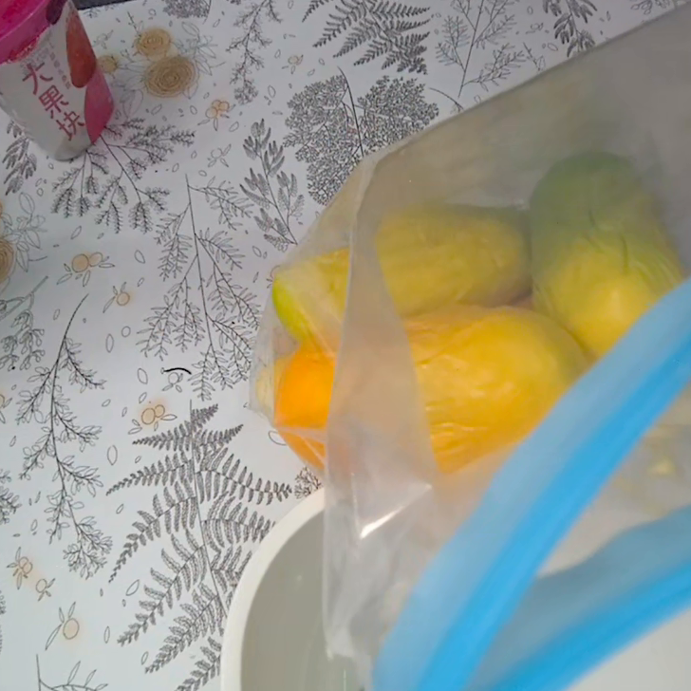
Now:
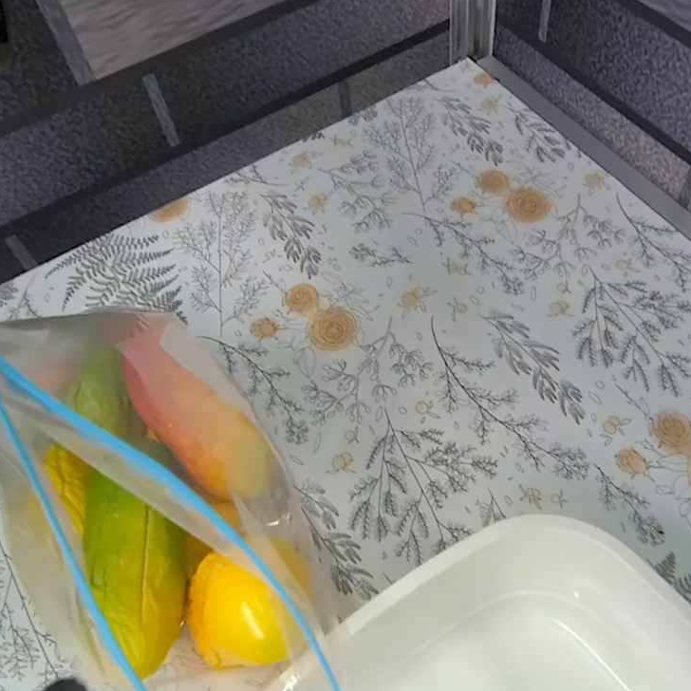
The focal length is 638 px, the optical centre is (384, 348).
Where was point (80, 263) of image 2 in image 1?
out of view
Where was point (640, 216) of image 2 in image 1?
out of view
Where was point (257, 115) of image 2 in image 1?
out of view
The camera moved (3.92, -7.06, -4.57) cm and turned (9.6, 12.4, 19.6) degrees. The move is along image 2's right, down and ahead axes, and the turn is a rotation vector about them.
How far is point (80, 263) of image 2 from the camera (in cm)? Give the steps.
In image 1: out of view, so can't triangulate
Estimated depth ≈ 55.9 cm
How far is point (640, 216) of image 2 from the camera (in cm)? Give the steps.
In image 1: out of view, so can't triangulate
Estimated depth ≈ 54.7 cm
